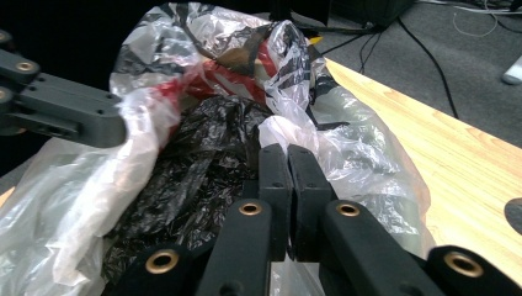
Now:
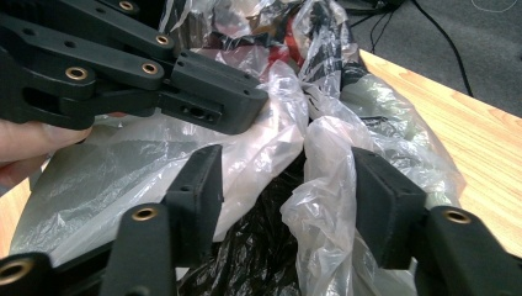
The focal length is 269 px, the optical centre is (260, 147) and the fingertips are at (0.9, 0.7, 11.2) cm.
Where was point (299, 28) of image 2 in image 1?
[274, 49]
